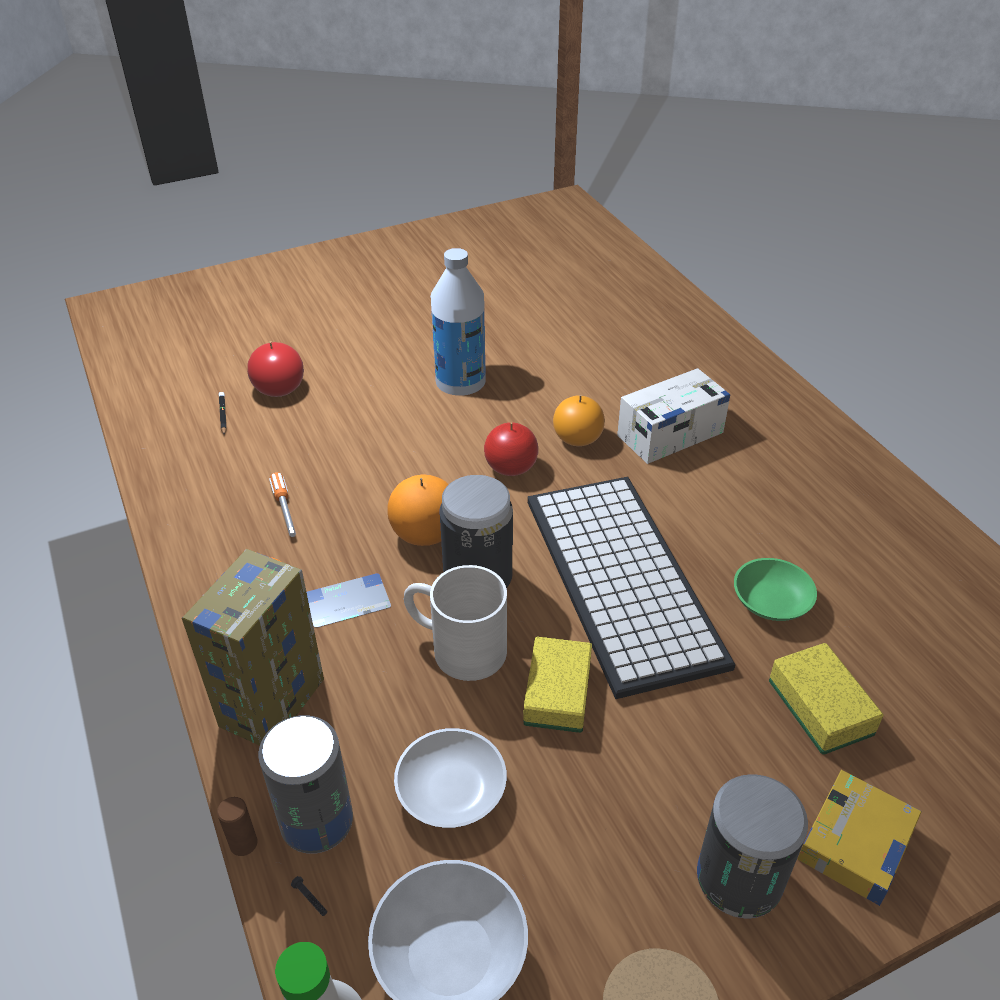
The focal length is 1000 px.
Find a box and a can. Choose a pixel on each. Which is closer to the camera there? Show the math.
Box: at (860, 837), depth ≈ 86.8 cm
Can: at (751, 845), depth ≈ 77.5 cm
Compare the depths: 77.5 < 86.8
Closer: can
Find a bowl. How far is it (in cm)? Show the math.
Pixel: (775, 589)
Edges: (735, 589), (816, 589)
Apparent span = 816 - 735 = 81 px
True span ≈ 8.6 cm
Depth = focal length · true span / apparent span = 1000 · 8.6 / 81 = 106.2 cm
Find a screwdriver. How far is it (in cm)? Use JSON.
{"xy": [282, 498], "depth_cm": 121.0}
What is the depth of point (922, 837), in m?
0.898
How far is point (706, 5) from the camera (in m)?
3.756
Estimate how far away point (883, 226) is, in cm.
321.2
